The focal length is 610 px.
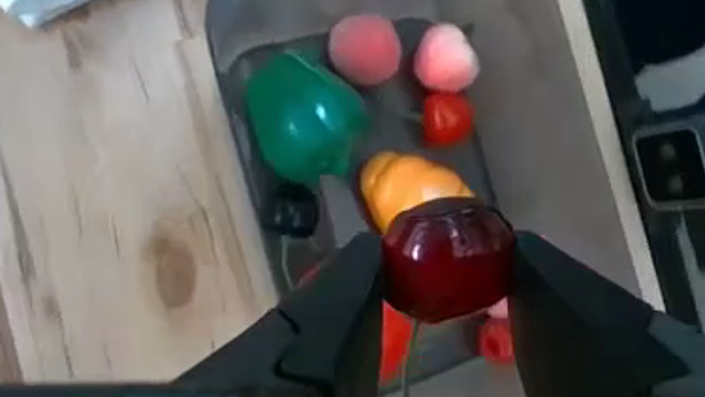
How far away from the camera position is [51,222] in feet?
0.87

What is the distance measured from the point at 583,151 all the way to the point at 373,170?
0.332 ft

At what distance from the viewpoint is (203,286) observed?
0.920ft

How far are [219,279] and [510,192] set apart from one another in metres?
0.15

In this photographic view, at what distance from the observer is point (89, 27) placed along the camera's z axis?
274mm

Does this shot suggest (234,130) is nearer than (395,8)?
Yes

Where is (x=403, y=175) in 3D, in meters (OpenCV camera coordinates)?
(0.023, -0.010, 0.274)

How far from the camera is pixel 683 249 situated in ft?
1.13

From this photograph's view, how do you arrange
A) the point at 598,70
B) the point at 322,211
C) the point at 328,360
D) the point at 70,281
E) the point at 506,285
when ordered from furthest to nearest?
1. the point at 598,70
2. the point at 322,211
3. the point at 70,281
4. the point at 506,285
5. the point at 328,360

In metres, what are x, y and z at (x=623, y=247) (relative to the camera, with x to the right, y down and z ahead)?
(0.130, 0.024, 0.285)

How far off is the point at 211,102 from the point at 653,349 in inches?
9.83

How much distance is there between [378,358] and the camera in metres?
0.09

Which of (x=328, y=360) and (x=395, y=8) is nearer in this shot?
(x=328, y=360)

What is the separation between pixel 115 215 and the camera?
273 millimetres

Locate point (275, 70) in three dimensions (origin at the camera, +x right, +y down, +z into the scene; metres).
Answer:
(-0.032, -0.054, 0.258)

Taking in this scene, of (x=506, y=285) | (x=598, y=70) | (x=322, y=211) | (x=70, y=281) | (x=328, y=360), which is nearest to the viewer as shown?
(x=328, y=360)

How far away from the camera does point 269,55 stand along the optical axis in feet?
0.96

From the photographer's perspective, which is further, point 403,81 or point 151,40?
point 403,81

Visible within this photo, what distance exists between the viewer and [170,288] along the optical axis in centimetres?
27.7

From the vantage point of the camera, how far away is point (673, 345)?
0.06 meters

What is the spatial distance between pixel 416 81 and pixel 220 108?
0.10m

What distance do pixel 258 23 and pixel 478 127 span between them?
0.403 ft

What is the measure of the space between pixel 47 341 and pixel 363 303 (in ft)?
0.75
